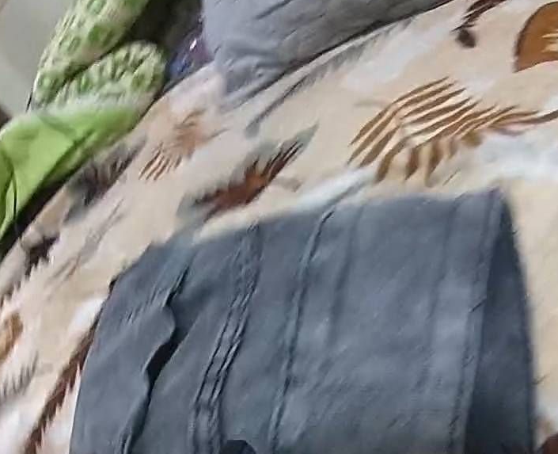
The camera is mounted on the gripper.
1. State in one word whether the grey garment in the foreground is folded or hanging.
Folded
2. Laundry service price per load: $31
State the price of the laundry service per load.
$31 per load
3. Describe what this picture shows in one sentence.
A grey garment with visible seams lies on a cream fabric printed with brown leaves, with a grey cushion-like item and some green patterned fabric behind it.
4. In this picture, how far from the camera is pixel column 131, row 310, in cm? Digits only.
27.9
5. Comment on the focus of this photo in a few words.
Soft and somewhat blurry.
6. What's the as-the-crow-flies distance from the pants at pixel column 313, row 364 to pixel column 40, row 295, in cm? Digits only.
53.8
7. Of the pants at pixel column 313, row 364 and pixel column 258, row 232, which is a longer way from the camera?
pixel column 258, row 232
